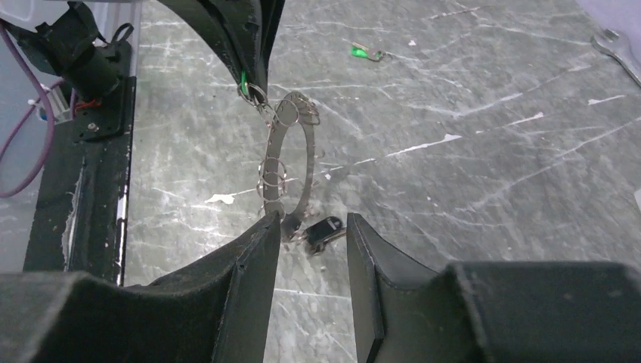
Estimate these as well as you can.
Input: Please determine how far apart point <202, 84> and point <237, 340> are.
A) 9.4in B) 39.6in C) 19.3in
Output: C
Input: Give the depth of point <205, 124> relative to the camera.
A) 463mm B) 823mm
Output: A
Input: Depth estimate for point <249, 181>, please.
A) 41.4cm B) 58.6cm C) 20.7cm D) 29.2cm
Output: A
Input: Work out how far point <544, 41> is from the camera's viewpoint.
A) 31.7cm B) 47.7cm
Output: B
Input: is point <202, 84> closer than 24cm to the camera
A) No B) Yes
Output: A
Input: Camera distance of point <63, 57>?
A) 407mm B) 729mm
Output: A
